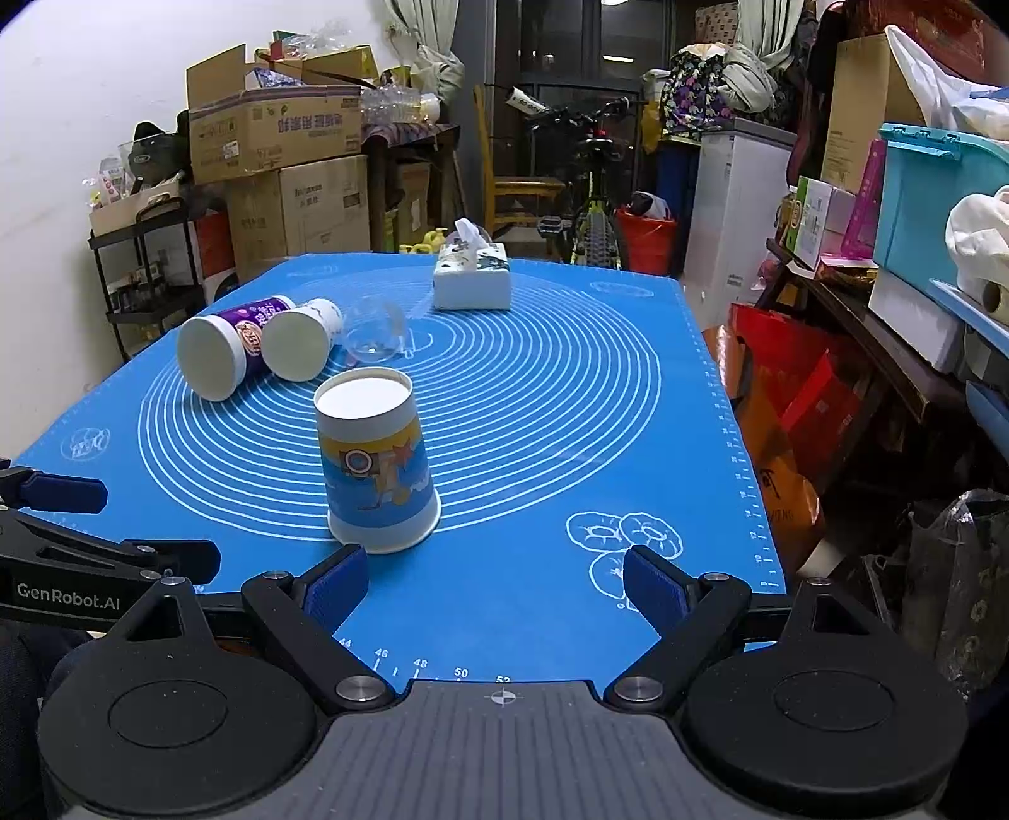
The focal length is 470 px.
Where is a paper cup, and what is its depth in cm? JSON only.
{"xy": [383, 499], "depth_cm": 23.3}
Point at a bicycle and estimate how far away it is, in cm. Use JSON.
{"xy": [586, 237], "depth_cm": 88.2}
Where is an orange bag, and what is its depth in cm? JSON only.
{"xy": [789, 496], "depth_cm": 65.9}
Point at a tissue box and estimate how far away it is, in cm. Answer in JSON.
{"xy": [471, 280], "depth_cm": 50.7}
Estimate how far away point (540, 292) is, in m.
0.590
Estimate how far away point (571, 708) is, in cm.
5.4
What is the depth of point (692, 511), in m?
0.279
